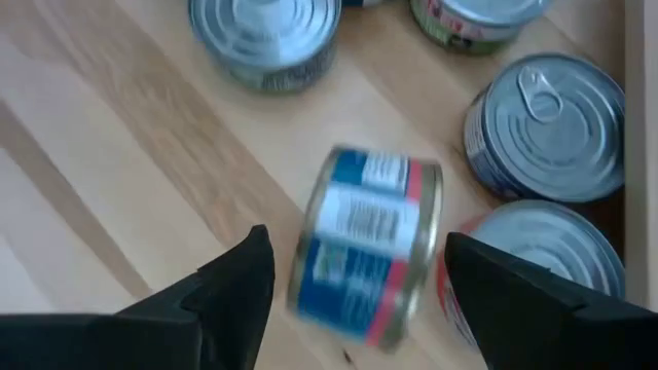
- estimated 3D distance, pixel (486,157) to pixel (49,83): 266 millimetres
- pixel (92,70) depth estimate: 209 millimetres
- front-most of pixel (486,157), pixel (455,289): Pixel (455,289)
